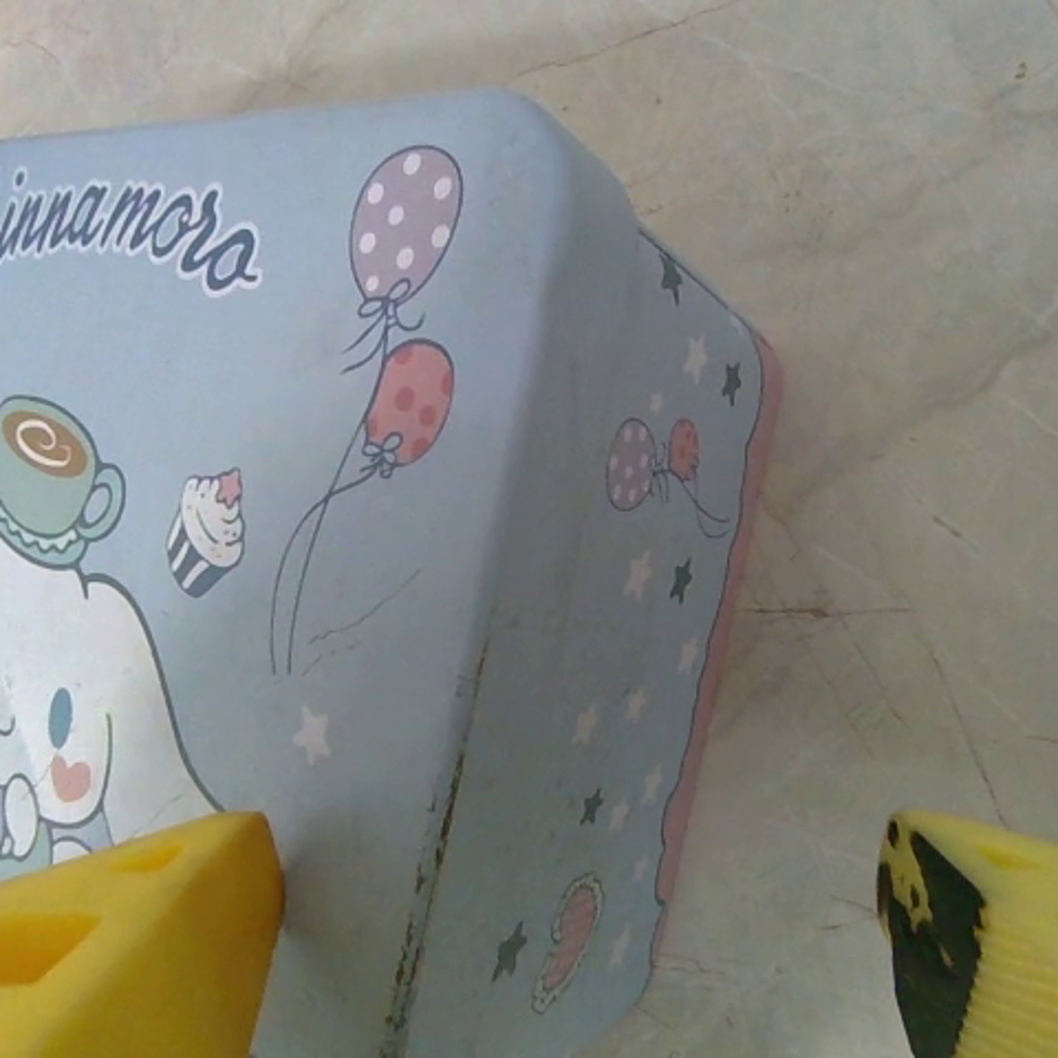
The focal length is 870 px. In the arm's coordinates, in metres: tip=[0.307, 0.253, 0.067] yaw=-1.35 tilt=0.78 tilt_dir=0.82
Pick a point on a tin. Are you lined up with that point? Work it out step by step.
Tin: pixel (311, 441)
Spot straight below the gripper: (749, 790)
Gap right in the picture ≈ -0.022 m
Gap up in the picture ≈ 0.045 m
Picture right, in the arm's axes = (cos(yaw), sin(yaw)) = (cos(-1.35), sin(-1.35)) = (0.219, -0.976)
Picture up, in the arm's axes = (-sin(yaw), cos(yaw)) = (0.976, 0.219)
Move = gap right × picture right + gap up × picture up = -0.022 × (0.219, -0.976) + 0.045 × (0.976, 0.219) = (0.039, 0.031) m
Goal = tip + move = (0.307, 0.253) + (0.039, 0.031) = (0.346, 0.284) m
Length of the move = √(0.039² + 0.031²) = 0.050 m
Lined up (within 0.02 m)? 0.050 ≥ 0.02, so no
